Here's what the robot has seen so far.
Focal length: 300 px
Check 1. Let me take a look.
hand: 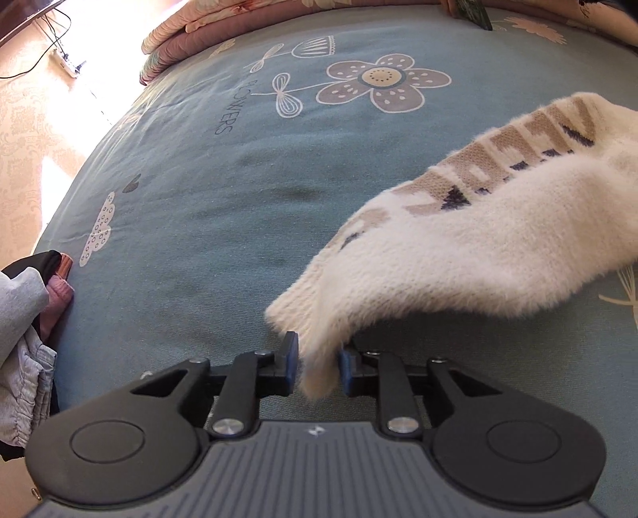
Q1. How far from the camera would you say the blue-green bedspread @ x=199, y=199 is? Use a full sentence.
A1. The blue-green bedspread @ x=199, y=199 has a depth from the camera of 30.8 centimeters.

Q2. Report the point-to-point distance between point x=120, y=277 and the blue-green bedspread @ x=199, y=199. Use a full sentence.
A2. Point x=120, y=277 and the blue-green bedspread @ x=199, y=199 sit about 13.6 centimeters from each other.

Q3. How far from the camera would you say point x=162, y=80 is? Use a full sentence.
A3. From the viewpoint of this photo, point x=162, y=80 is 67.0 centimeters away.

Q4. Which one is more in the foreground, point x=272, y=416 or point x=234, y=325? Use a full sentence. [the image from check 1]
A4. Of the two, point x=272, y=416 and point x=234, y=325, the one nearest the camera is point x=272, y=416.

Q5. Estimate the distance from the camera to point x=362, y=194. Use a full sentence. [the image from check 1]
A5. Relative to the camera, point x=362, y=194 sits at a depth of 24.7 centimeters.

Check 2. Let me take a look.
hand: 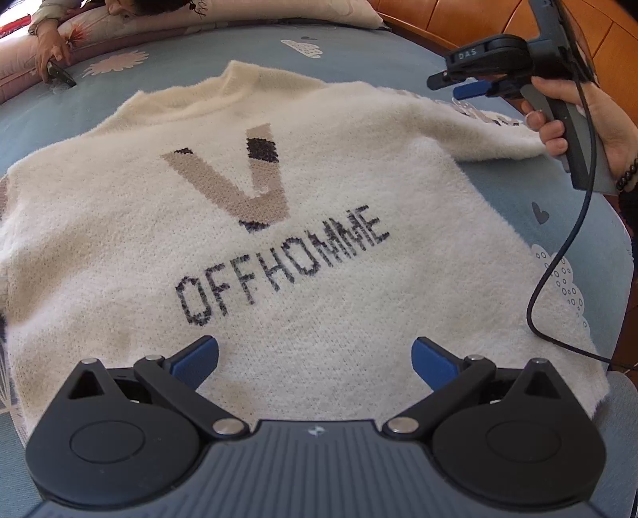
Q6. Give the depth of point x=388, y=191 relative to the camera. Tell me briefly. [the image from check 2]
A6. Along the camera's viewing axis, point x=388, y=191 is 25.0 centimeters out.

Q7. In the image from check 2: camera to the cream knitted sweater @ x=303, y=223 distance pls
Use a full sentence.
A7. Along the camera's viewing axis, the cream knitted sweater @ x=303, y=223 is 21.7 centimeters out.

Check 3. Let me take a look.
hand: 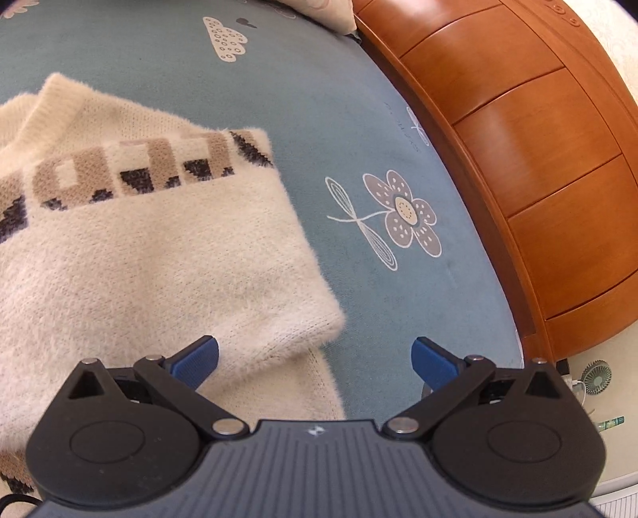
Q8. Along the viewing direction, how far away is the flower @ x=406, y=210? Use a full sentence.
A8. Relative to the camera, the flower @ x=406, y=210 sits at a depth of 41.9 centimeters.

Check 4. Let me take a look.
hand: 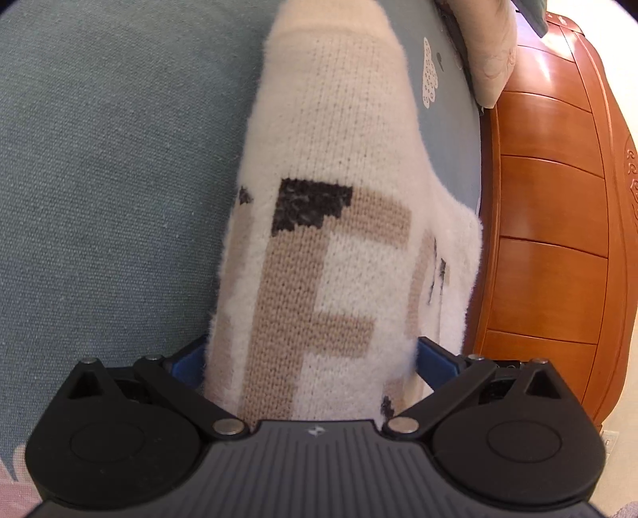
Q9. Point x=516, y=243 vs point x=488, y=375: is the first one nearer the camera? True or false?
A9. false

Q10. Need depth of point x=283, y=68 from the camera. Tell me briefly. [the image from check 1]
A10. Point x=283, y=68 appears at a camera distance of 40.7 centimeters.

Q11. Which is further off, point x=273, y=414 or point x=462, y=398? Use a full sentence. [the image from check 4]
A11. Of point x=273, y=414 and point x=462, y=398, the more remote from the camera is point x=273, y=414.

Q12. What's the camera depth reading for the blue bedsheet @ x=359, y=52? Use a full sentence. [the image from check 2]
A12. Along the camera's viewing axis, the blue bedsheet @ x=359, y=52 is 53.2 centimeters out.

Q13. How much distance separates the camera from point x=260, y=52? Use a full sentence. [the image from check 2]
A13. From where the picture was taken, point x=260, y=52 is about 44.6 centimeters away.

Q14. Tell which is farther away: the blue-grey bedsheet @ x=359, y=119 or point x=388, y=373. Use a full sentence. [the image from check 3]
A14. Of the blue-grey bedsheet @ x=359, y=119 and point x=388, y=373, the camera is farther from the blue-grey bedsheet @ x=359, y=119.

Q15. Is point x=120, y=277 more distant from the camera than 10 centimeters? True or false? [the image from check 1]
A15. true

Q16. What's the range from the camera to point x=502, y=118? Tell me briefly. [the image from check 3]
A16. The scene depth at point x=502, y=118 is 53.3 centimeters.

